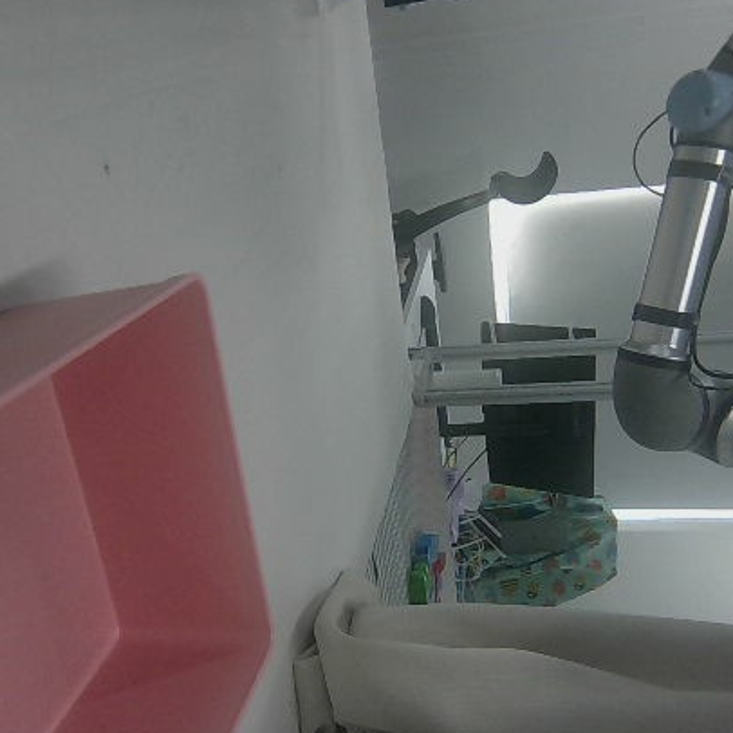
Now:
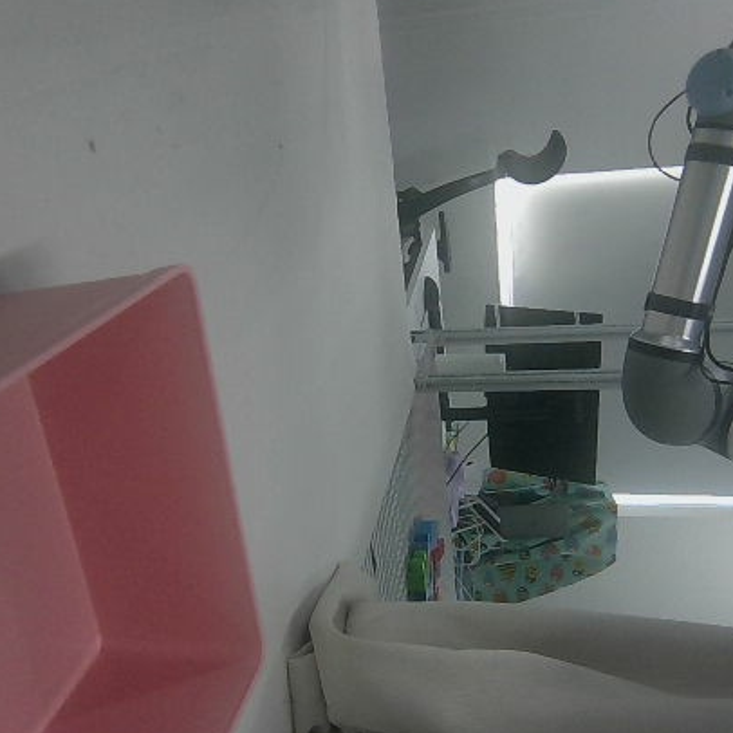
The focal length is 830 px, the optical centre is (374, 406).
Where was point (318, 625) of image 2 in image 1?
[323, 627]
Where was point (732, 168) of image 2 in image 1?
[712, 183]
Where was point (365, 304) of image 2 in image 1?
[363, 320]
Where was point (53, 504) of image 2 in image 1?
[75, 500]
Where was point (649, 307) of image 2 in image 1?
[637, 318]
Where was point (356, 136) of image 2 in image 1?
[352, 158]
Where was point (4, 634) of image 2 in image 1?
[32, 619]
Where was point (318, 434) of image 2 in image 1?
[320, 444]
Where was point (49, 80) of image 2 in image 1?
[69, 108]
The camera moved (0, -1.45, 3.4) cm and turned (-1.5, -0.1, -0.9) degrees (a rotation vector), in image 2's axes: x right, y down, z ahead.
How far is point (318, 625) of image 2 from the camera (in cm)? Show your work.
In image 1: (323, 627)
Lens distortion: small
Corrected for the turn = (323, 627) rotated by (1.5, 0.1, 0.9) degrees = (322, 603)
Disparity in y = 603 - 625 = -22 px
Pixels from centre = 603 - 406 = 197 px
Depth = (focal length * move down - pixels from centre * move ahead) / disparity = (830 * (-1.45) - 197 * 3.4) / (-22) = (-1203.5 - 669.8) / (-22) = -1873.3 / (-22) = 85.1 cm
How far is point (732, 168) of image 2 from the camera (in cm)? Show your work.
In image 1: (712, 183)
Lens distortion: small
Corrected for the turn = (712, 183) rotated by (1.5, 0.1, 0.9) degrees = (720, 165)
Disparity in x = 720 - 732 = -12 px
Pixels from centre = 720 - 374 = 346 px
Depth = (focal length * move right - pixels from centre * move ahead) / disparity = (830 * 0 - 346 * 3.4) / (-12) = (0 - 1176.4) / (-12) = -1176.4 / (-12) = 98.0 cm
